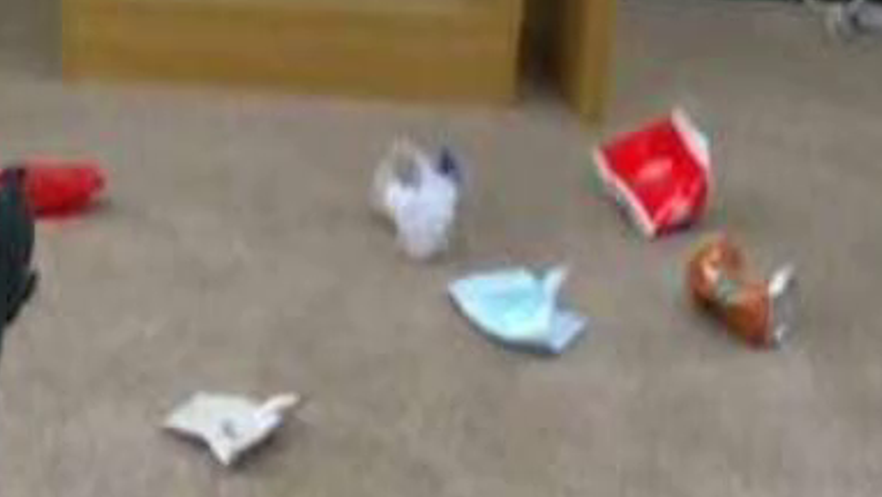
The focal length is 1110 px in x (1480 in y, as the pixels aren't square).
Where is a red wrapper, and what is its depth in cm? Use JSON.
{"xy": [652, 169], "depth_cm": 119.8}
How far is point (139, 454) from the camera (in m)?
0.785
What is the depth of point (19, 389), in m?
0.836
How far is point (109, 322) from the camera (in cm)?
92.4
